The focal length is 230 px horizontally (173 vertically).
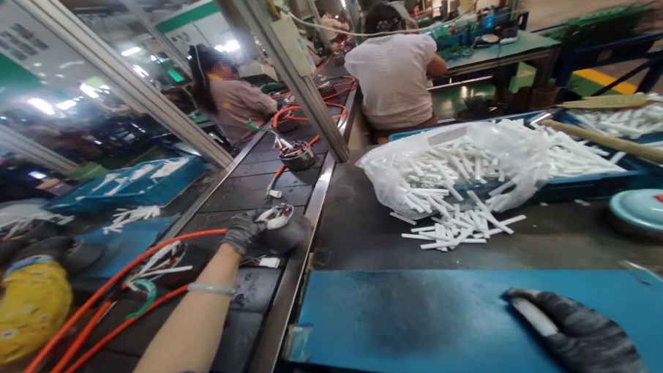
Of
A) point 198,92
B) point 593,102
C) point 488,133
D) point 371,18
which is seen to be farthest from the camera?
point 198,92

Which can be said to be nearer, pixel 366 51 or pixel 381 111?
pixel 366 51

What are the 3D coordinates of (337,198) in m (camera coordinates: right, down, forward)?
(0.020, 0.038, 0.624)

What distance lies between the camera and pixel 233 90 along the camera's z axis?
1.220 metres

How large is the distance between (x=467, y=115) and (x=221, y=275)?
1.705m

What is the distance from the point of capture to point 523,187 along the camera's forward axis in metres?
0.347

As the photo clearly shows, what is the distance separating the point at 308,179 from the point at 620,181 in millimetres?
684

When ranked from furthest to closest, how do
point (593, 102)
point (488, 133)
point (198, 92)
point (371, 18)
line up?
point (198, 92)
point (371, 18)
point (593, 102)
point (488, 133)

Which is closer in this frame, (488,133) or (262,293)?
(488,133)

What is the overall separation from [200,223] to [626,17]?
6.199 feet

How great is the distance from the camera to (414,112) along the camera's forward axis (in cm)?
111.6

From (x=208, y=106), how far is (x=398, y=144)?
1445mm

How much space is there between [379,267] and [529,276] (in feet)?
0.754

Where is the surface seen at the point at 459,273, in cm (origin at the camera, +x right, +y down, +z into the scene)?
(21.3, 18.7, 39.1)

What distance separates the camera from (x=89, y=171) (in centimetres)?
152.7

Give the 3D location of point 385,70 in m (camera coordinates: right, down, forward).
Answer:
(0.248, -0.700, 0.951)

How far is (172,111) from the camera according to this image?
0.794 meters

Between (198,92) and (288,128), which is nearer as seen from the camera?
(288,128)

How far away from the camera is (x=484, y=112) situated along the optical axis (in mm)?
1379

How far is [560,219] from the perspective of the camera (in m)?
0.395

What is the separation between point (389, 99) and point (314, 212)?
2.728 ft

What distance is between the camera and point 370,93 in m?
1.061

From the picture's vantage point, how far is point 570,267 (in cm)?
34.9
